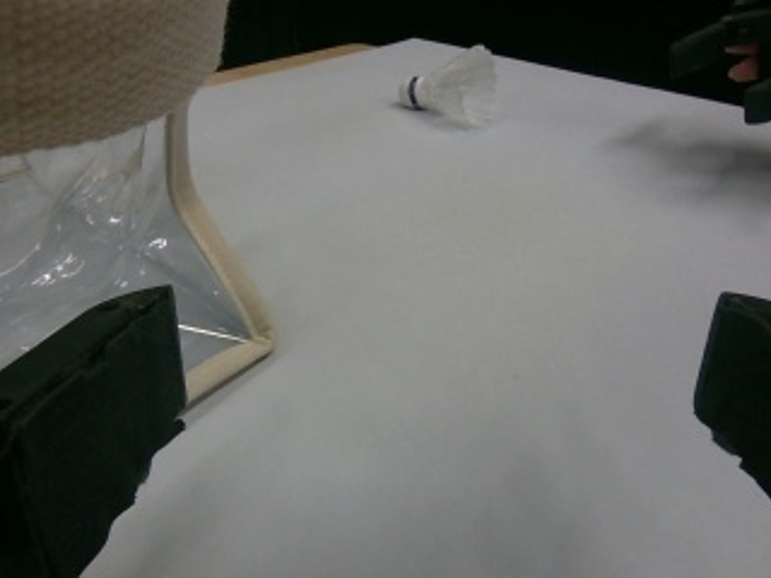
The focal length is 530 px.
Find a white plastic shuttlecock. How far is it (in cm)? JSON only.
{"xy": [456, 90], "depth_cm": 44.4}
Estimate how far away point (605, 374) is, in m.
0.210
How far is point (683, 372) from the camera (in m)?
0.214
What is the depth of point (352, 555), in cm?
14.6
